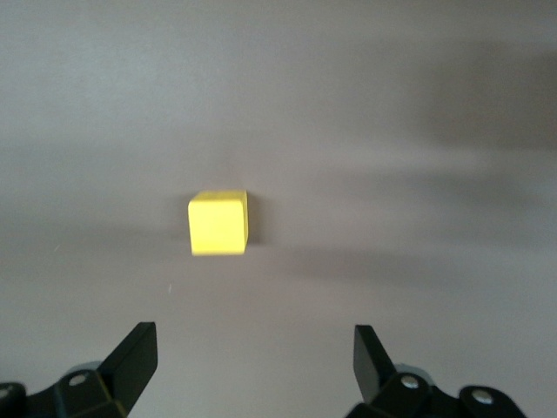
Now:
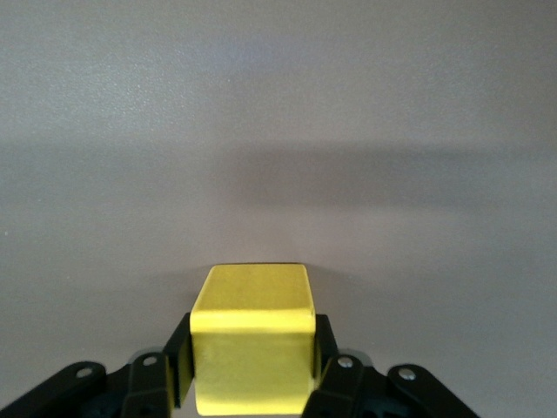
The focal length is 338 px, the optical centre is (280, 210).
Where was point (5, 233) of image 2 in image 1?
[112, 168]
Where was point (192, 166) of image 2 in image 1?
[208, 140]
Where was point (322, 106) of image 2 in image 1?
[272, 115]
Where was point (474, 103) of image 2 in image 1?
[347, 118]
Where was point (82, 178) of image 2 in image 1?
[153, 143]
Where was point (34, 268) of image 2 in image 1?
[124, 187]
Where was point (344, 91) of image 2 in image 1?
[283, 108]
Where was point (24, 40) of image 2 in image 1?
[133, 75]
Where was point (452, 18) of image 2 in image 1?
[335, 77]
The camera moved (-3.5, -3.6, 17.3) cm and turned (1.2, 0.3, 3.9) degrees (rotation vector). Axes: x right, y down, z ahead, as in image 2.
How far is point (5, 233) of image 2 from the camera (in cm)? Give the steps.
In image 1: (112, 168)
Lens distortion: small
Without the rotation = (112, 168) rotated by (-1.2, -0.3, -3.9) degrees = (108, 187)
Shift in x = 108 - 5 = 103 px
Pixels from centre = 108 - 280 = -172 px
Depth = (focal length · move right - pixels from centre · move ahead) / shift = (338 · (-3.5) - (-172) · 17.3) / 103 = (-1183 - (-2975.6)) / 103 = 1792.6 / 103 = 17.4 cm
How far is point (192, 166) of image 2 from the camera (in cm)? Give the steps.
In image 1: (208, 140)
Lens distortion: small
Without the rotation = (208, 140) rotated by (-1.2, -0.3, -3.9) degrees = (202, 152)
Shift in y = 152 - 166 = -14 px
Pixels from centre = 152 - 210 = -58 px
Depth = (focal length · move down - pixels from centre · move ahead) / shift = (338 · (-3.6) - (-58) · 17.3) / (-14) = (-1216.8 - (-1003.4)) / (-14) = -213.4 / (-14) = 15.2 cm
